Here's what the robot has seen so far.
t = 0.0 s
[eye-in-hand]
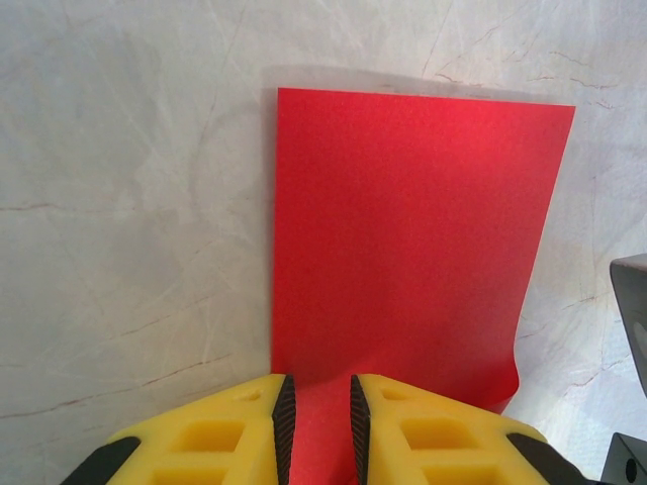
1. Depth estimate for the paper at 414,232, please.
9.8 cm
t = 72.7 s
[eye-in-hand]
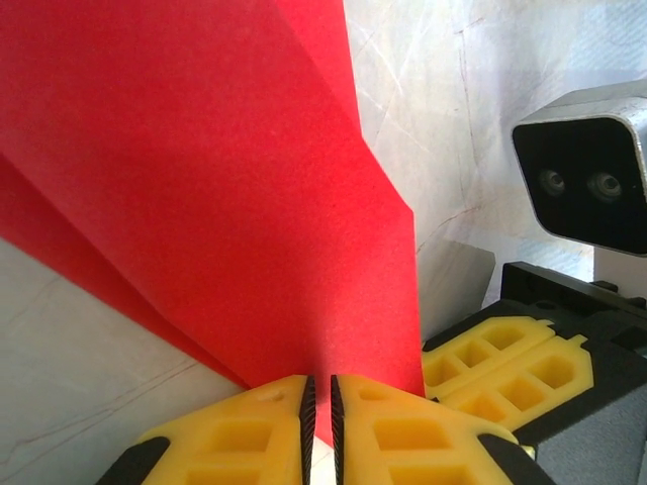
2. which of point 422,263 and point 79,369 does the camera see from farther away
point 422,263
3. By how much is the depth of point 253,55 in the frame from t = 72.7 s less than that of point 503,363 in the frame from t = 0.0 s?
8.1 cm
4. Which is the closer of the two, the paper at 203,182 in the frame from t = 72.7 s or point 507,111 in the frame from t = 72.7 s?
the paper at 203,182 in the frame from t = 72.7 s
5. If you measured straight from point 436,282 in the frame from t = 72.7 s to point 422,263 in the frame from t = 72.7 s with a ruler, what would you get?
1.4 cm
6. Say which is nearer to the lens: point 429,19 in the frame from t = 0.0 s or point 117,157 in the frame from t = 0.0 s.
point 117,157 in the frame from t = 0.0 s
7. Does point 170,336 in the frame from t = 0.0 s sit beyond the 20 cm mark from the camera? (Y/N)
N
